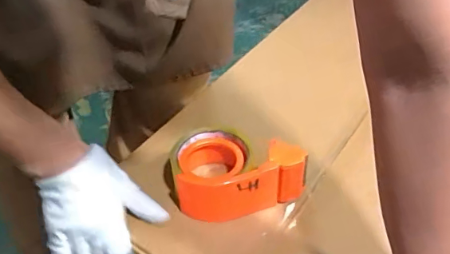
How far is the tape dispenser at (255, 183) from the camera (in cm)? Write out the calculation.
Edge pixels: (174, 176), (305, 176)
Physical size ≈ 14.5 cm
Size in pixels = 305 − 174 = 131 px
Focal length ≈ 460 px
Depth = focal length × physical size / size in pixels = 460 × 14.5 / 131 = 50.9 cm
